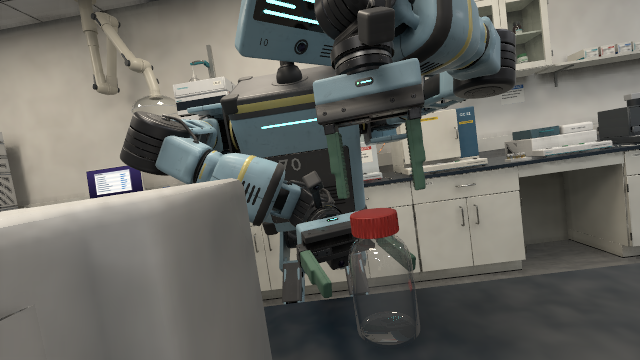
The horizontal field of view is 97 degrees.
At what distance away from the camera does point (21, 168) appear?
2.92 metres

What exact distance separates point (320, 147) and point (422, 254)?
1.60m

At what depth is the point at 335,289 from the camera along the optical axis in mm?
2168

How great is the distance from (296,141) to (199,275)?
0.65 metres

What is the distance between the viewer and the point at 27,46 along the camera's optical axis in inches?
111.16

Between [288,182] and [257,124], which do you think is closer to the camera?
[288,182]

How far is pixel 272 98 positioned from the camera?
0.70 metres

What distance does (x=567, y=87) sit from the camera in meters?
2.61

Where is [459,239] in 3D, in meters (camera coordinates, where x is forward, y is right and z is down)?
(2.030, 0.993, 0.424)

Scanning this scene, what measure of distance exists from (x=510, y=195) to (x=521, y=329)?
2.03 m

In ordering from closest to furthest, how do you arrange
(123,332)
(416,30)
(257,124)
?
(123,332) < (416,30) < (257,124)

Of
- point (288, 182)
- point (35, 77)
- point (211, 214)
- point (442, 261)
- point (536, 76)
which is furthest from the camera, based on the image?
point (35, 77)

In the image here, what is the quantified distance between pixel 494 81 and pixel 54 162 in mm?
3852

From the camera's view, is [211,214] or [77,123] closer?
[211,214]

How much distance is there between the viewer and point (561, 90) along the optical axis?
2.61m

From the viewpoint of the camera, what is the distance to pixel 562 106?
262.1 cm

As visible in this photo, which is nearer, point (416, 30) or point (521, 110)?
point (416, 30)

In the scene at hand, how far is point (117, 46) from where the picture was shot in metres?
2.29

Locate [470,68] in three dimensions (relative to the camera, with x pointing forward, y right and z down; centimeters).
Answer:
(42.5, 22.4, -16.6)

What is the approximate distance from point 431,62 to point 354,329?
34.1cm

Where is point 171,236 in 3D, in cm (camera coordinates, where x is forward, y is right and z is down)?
(11.7, -6.1, 2.3)

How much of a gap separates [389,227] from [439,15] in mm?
238

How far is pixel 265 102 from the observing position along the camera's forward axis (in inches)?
27.74
